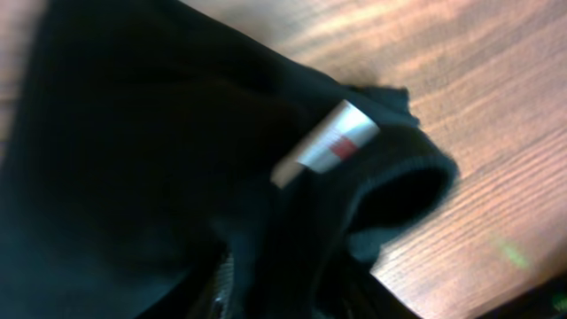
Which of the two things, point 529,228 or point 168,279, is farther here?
point 529,228

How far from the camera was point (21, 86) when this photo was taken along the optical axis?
11.3 cm

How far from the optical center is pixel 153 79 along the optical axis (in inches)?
4.81

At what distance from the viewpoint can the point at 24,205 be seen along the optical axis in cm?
13.1

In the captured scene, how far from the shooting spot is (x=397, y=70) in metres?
0.150

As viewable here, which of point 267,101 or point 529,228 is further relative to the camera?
point 529,228

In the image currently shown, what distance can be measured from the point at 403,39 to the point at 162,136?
12.6cm

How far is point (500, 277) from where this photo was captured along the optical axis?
279 millimetres

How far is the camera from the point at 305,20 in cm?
12.8

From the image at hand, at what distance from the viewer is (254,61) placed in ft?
0.413

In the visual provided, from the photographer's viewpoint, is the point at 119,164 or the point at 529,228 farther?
the point at 529,228

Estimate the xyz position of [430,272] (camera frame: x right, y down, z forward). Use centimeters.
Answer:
(12.5, 9.6, 24.6)

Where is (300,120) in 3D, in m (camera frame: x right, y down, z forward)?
(0.007, -0.018, 0.131)

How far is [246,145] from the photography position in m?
0.133

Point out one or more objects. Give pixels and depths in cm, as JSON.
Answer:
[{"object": "white neck tag", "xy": [327, 144], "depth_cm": 9.9}]

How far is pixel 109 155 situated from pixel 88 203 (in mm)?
27

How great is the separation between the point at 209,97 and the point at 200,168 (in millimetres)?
33

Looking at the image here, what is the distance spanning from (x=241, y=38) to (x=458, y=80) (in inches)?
4.87
